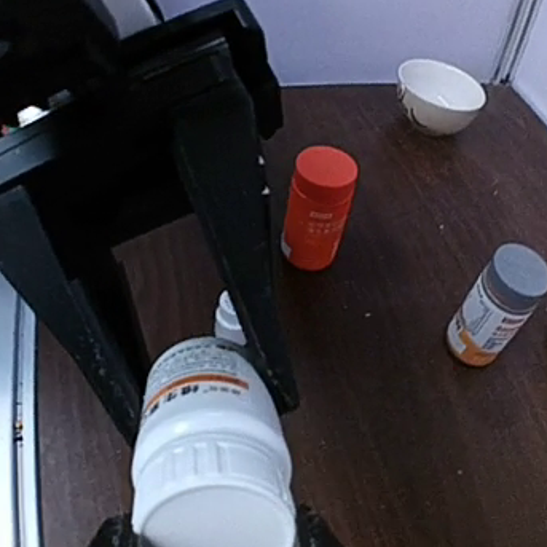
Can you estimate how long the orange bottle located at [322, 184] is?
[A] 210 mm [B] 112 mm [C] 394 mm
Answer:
[B]
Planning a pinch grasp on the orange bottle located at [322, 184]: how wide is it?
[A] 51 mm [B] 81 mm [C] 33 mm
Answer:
[A]
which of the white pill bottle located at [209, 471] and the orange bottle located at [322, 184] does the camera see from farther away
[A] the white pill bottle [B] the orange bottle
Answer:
[B]
